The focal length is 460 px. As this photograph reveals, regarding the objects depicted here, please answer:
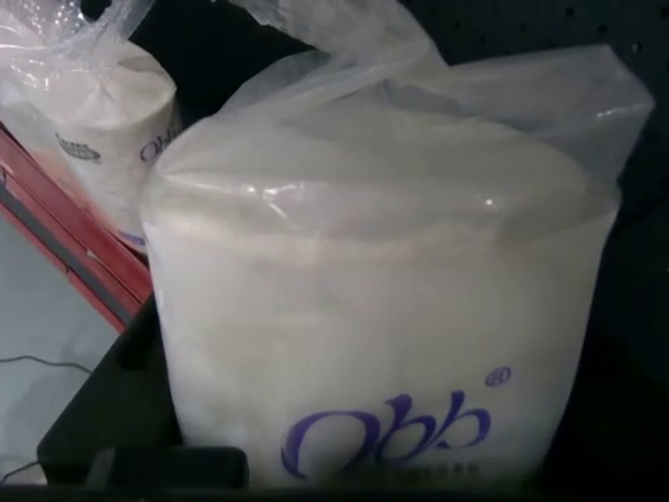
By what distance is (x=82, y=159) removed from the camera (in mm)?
262

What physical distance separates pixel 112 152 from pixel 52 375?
1199 millimetres

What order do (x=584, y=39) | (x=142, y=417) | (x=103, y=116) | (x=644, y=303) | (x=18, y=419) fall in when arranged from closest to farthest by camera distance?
(x=142, y=417)
(x=103, y=116)
(x=584, y=39)
(x=644, y=303)
(x=18, y=419)

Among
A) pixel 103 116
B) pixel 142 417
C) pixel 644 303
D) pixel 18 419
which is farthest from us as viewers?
pixel 18 419

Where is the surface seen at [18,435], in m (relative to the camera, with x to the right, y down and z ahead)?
(-0.795, 0.465, 1.130)

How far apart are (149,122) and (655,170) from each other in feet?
1.182

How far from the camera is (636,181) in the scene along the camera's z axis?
37.4 centimetres

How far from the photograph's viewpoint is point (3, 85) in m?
0.259

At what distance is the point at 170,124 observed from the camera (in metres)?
0.272

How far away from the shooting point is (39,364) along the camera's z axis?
119.8cm

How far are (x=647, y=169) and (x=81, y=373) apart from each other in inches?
51.75

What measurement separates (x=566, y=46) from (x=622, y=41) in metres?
0.035

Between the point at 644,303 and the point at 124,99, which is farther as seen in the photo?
the point at 644,303

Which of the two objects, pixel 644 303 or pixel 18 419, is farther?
pixel 18 419

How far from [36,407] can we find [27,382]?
7.1 centimetres

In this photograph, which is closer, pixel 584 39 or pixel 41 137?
pixel 41 137

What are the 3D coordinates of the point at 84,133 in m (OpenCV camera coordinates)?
(-0.137, -0.064, 0.247)

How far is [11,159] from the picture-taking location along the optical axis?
0.454m

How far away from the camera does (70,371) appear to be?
121.6 centimetres

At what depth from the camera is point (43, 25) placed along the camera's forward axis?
254 millimetres

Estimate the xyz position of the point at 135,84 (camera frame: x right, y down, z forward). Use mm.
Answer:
(-109, -91, 249)

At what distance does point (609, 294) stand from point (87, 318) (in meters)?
1.272

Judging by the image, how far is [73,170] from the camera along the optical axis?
0.283m
